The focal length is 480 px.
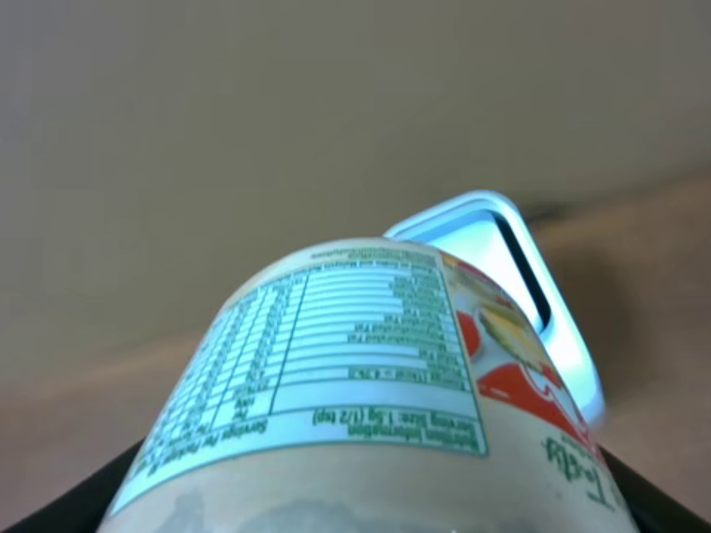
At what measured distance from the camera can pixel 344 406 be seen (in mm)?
61

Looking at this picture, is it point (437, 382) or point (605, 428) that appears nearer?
point (437, 382)

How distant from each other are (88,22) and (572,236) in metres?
0.323

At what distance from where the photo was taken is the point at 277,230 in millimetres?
360

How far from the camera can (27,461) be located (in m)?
0.448

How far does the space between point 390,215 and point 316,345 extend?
0.289 metres

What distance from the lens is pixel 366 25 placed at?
0.245 meters

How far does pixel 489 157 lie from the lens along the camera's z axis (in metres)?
0.315

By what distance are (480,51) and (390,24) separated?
5.2cm

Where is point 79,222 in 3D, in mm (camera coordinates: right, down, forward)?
(-197, -31, 347)

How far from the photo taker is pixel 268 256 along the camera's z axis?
384 millimetres

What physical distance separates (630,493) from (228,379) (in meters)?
0.058

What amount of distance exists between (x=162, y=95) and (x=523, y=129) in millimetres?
216

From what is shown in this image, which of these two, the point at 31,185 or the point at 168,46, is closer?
the point at 168,46

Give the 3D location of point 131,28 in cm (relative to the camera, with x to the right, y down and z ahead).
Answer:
(-11.3, -11.9, 24.3)

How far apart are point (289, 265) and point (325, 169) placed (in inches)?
9.15

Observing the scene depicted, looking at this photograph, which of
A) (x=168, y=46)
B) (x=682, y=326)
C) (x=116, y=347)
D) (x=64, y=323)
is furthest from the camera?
(x=116, y=347)

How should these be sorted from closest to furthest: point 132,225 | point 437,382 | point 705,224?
point 437,382, point 705,224, point 132,225

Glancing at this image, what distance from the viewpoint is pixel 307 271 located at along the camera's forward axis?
3.55 inches

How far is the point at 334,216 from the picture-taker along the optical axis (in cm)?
35.3

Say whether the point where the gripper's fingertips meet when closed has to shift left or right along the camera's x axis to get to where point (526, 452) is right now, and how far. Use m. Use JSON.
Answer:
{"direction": "right", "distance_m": 0.019}

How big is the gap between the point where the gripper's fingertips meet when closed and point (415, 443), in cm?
4.0

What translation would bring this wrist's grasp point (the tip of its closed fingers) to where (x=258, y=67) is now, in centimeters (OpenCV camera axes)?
(-5.5, -14.2, 16.6)

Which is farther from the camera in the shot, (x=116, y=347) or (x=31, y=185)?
(x=116, y=347)

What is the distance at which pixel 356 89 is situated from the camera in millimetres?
273

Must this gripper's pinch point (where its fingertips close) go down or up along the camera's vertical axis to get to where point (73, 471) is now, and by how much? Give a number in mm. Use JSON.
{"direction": "down", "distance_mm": 141}

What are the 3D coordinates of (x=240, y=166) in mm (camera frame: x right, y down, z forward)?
(-74, -65, 313)
